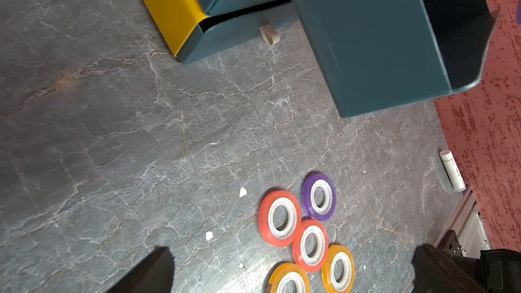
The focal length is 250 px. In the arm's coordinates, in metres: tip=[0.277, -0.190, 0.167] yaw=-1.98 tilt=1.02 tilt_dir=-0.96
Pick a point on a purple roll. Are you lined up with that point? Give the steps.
Purple roll: at (322, 213)
Where the gripper would land if it went straight down: (172, 233)
Offset right in the picture ~ 0.175 m
Offset up in the picture ~ 0.014 m
Picture right, in the arm's axes = (cos(yaw), sin(yaw)) = (cos(-1.98), sin(-1.98)) = (-0.398, -0.917)
Picture up, in the arm's axes = (-sin(yaw), cos(yaw)) = (0.917, -0.398)
Move = offset right * picture right + offset up * picture up = 0.175 * (-0.398, -0.917) + 0.014 * (0.917, -0.398) = (-0.057, -0.166) m
Goal = tip + move = (0.277, -0.190) + (-0.057, -0.166) = (0.220, -0.356) m
Distance to move = sqrt((-0.057)**2 + (-0.166)**2) = 0.176 m
Lined up (within 0.02 m)? 0.176 >= 0.02, so no
